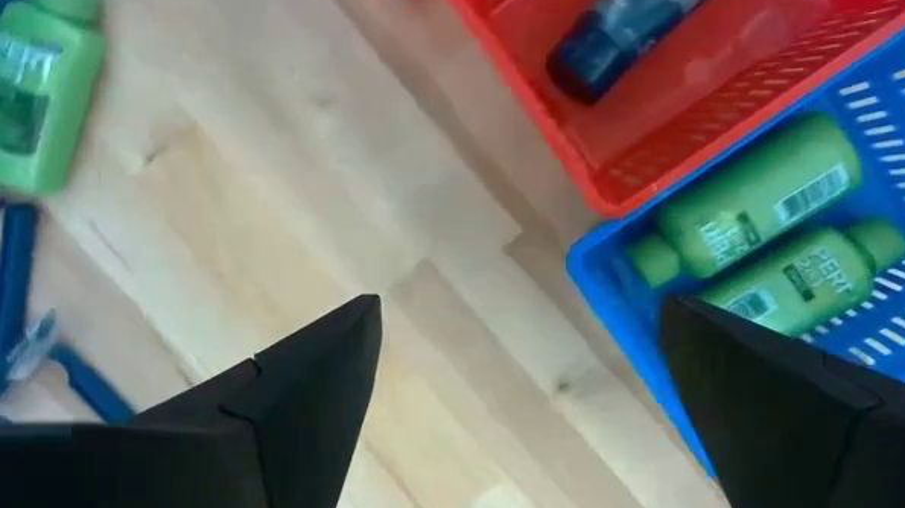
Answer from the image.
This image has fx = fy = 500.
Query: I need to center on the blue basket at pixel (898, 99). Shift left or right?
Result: right
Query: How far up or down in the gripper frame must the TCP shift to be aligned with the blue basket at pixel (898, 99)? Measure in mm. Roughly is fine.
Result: up by 38 millimeters
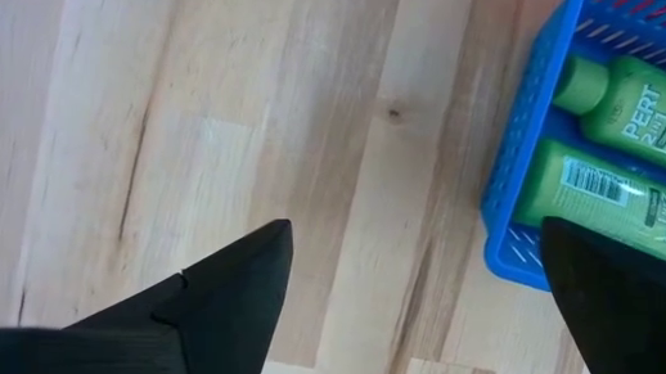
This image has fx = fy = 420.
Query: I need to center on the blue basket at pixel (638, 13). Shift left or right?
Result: right
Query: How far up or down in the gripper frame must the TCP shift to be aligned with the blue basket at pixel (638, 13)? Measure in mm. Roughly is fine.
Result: up by 56 millimeters
